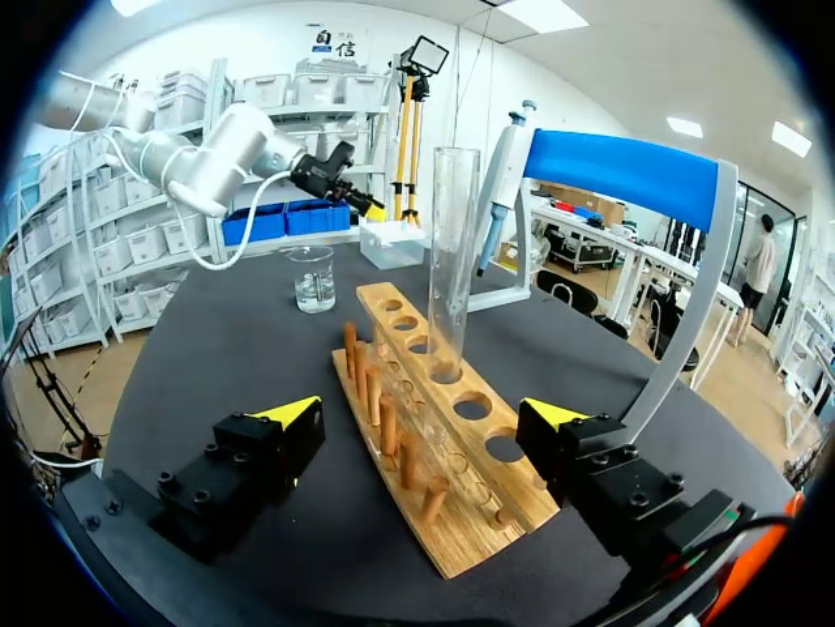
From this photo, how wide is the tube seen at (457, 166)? roughly 19 millimetres
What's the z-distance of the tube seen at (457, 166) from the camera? Approximately 103 millimetres.
